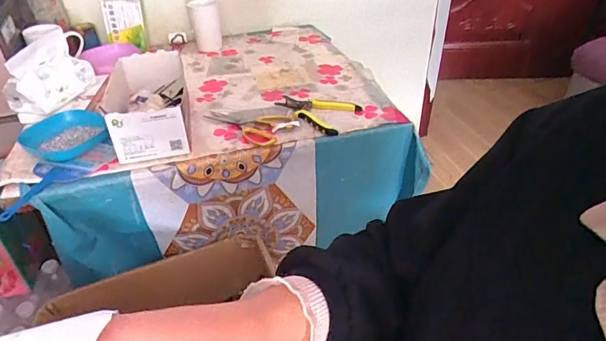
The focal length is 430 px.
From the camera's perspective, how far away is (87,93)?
2.911 feet

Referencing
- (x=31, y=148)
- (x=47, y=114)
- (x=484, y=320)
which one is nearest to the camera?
(x=484, y=320)

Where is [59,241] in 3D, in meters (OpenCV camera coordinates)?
(-0.424, 0.123, 0.742)

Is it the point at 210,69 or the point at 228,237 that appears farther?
the point at 210,69

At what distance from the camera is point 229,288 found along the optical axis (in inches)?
34.50

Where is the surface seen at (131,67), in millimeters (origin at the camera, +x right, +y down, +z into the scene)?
(-345, -208, 859)

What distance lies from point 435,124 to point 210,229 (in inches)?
43.66

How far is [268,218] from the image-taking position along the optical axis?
0.854 metres

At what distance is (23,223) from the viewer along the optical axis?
87.2cm

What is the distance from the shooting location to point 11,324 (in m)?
0.846

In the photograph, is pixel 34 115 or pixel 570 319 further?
pixel 34 115

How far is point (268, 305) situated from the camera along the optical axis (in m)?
0.265

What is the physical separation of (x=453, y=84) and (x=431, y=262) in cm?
174.4

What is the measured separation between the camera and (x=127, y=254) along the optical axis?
0.815 metres

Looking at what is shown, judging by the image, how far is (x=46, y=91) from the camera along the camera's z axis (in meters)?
0.818

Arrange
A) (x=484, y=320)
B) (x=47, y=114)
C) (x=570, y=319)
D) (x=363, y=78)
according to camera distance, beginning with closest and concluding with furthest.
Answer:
1. (x=570, y=319)
2. (x=484, y=320)
3. (x=47, y=114)
4. (x=363, y=78)

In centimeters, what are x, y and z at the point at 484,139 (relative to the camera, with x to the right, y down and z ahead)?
(70.2, -12.0, 166.3)

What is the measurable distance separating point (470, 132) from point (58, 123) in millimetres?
1404

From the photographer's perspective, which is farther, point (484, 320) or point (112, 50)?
point (112, 50)

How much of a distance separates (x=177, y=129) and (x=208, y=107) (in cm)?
17.0

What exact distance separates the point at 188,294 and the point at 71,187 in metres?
0.323

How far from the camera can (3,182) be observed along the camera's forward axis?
2.257ft

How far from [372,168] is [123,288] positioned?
1.753 ft
